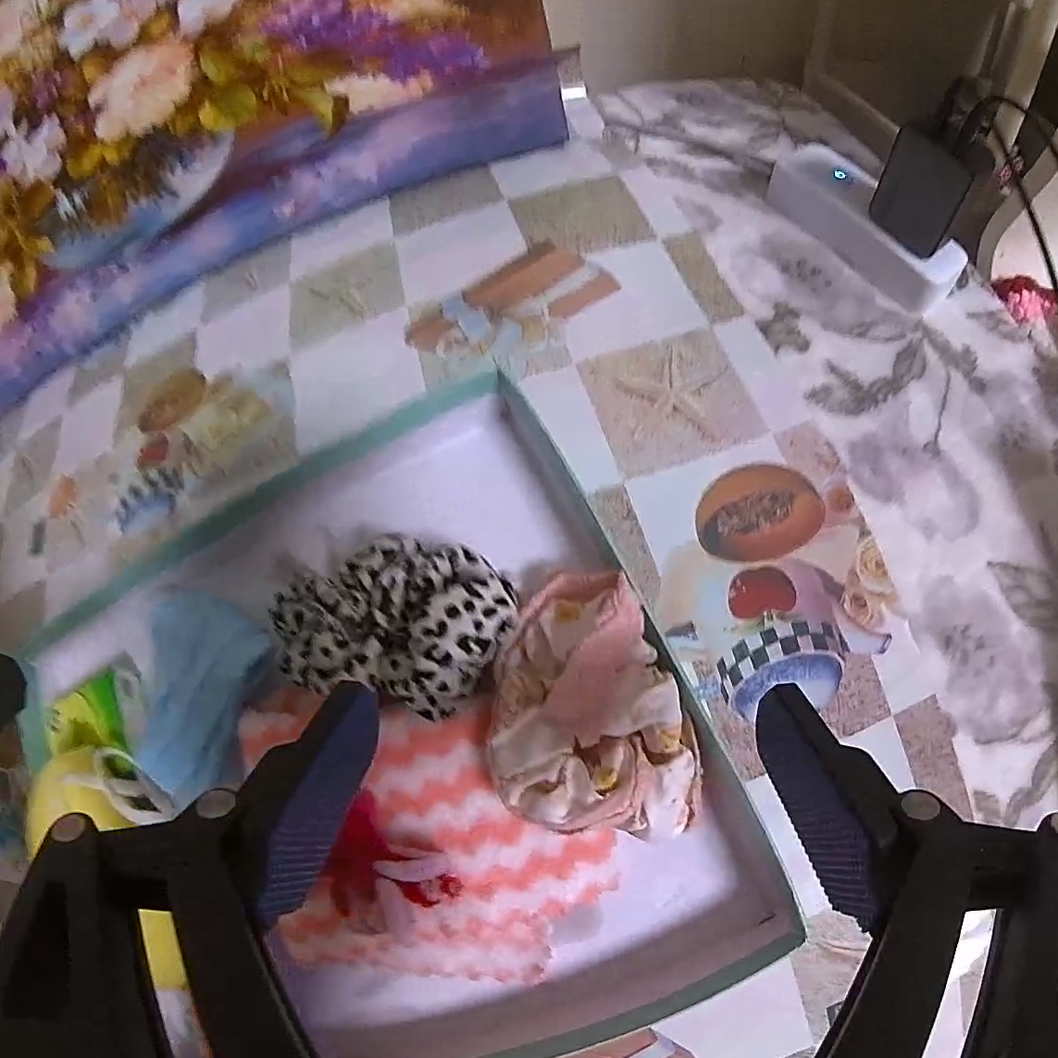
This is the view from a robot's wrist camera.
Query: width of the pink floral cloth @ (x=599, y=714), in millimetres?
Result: 57
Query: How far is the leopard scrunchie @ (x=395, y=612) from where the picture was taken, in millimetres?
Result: 173
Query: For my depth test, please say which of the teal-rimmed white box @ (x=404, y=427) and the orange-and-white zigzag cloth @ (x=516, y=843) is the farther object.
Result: teal-rimmed white box
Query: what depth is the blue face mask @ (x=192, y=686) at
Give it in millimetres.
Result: 173
